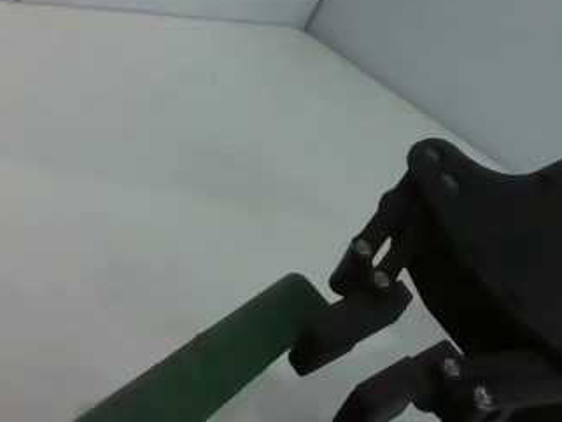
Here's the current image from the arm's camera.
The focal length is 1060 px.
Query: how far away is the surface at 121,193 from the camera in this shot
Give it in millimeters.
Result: 492mm
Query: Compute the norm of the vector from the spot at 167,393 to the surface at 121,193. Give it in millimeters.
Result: 283mm
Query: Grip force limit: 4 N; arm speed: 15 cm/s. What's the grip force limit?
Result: 4 N
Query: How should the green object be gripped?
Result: Gently, with the jaws across its narrow width.
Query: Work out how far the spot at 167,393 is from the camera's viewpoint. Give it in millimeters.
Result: 217mm
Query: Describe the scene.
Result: A black gripper reaches in from the right, close to a long green object at the bottom of the view. The surface around them is pale and mostly bare, with plain light walls behind it.
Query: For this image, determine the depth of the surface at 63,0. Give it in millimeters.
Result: 669mm
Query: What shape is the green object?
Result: It is long with a rounded end.
